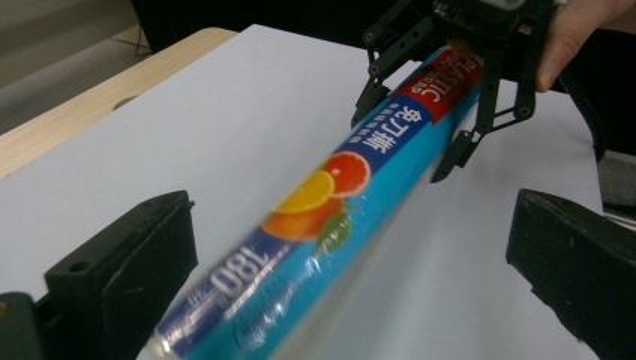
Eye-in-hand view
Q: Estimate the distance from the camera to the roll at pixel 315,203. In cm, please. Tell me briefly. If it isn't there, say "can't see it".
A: Roughly 15.4 centimetres from the viewpoint.
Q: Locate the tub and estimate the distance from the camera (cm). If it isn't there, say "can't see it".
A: can't see it
